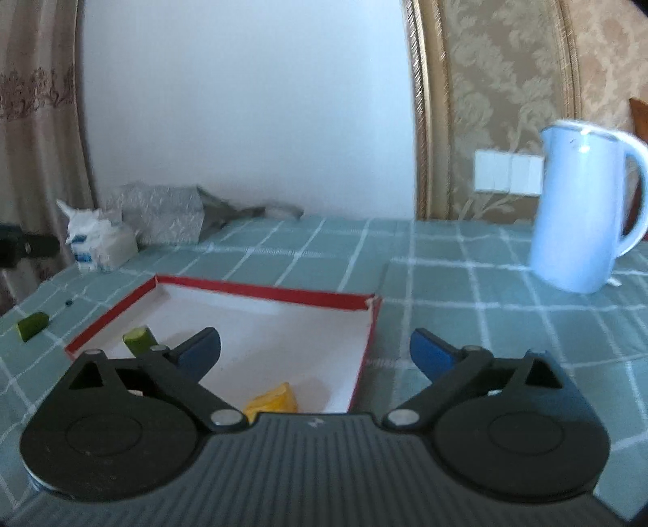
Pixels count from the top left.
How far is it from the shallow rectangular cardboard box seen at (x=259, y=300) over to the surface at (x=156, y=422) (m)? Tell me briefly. About 0.306 m.
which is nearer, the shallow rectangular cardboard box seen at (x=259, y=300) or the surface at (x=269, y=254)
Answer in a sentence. The shallow rectangular cardboard box seen at (x=259, y=300) is closer to the camera.
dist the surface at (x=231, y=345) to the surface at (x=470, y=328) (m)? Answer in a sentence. I get 0.261 m.
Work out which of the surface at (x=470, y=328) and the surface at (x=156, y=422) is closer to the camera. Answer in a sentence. That would be the surface at (x=156, y=422).
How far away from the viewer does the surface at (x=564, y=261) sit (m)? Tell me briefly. Looks like 0.315 m.
